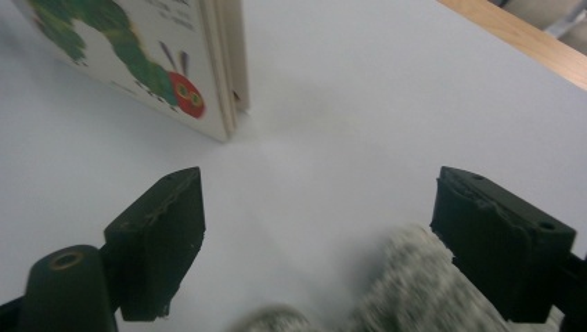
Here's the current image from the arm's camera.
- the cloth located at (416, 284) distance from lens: 16.8cm
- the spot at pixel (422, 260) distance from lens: 17.4cm
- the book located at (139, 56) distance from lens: 19.5cm
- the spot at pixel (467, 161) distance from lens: 23.9cm
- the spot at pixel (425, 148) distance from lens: 24.2cm
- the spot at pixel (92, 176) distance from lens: 21.0cm
